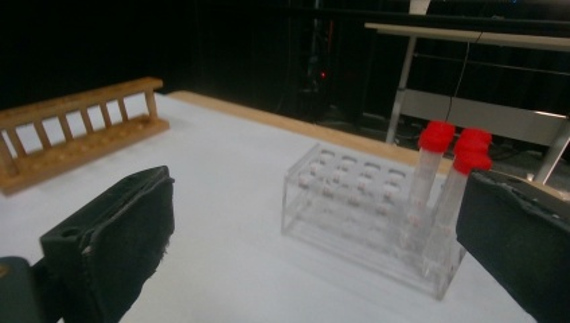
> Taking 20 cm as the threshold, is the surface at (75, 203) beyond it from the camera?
Yes
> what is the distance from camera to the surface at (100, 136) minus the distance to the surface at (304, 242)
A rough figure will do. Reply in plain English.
The surface at (100, 136) sits deeper in the scene than the surface at (304, 242), by 15 cm.
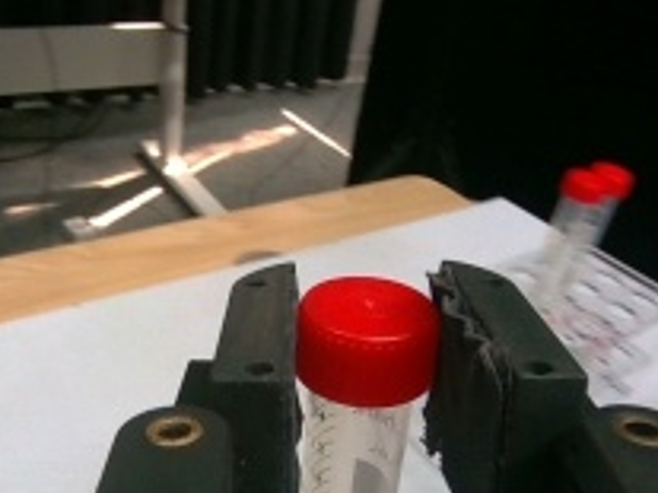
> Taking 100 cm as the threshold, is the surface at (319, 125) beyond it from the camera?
Yes
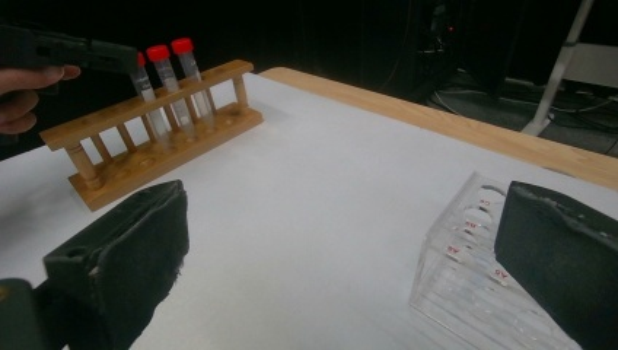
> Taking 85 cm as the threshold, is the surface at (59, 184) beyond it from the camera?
No
